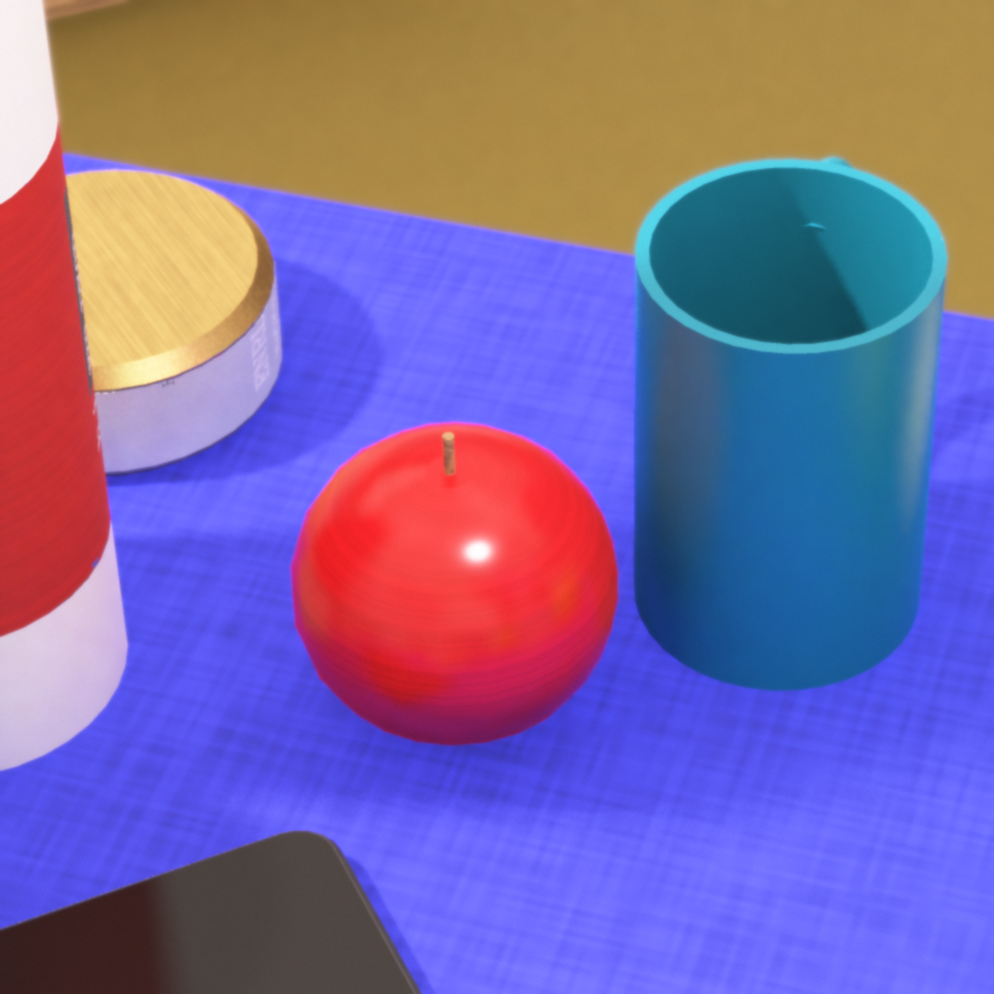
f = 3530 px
1. Estimate the true distance between the can at (x=172, y=314) and the mug at (x=784, y=432). Give it in metres. Reply in plain English.
Looks like 0.175 m.
2. Seen from the camera, which is farther off, the mug at (x=784, y=432) or the spot at (x=443, y=24)? Reply in plain English.
The spot at (x=443, y=24), it's more distant.
3. How far does the camera sit from the spot at (x=158, y=950)? Give it in metres. Reply in plain English.
Estimated at 0.736 m.
4. Please identify which of the spot at (x=854, y=80) and the spot at (x=70, y=621) is nearest the camera. Reply in plain English.
The spot at (x=70, y=621) is nearer.
5. How far is the can at (x=172, y=314) from me, looking through this camera? Give it in metres. Reply in plain English.
It's roughly 0.848 m from the lens.
6. What's the depth to the spot at (x=104, y=372)? Give it in metres. Reply in plain English.
About 0.835 m from the camera.
7. How far away does the spot at (x=522, y=430) sit from the point where this was shot? Give it in metres. Reply in plain English.
It's 0.867 m away.
8. How far into the scene is the spot at (x=503, y=851), counting from the camera? Give it in metres. Reply in plain English.
Maybe 0.765 m.
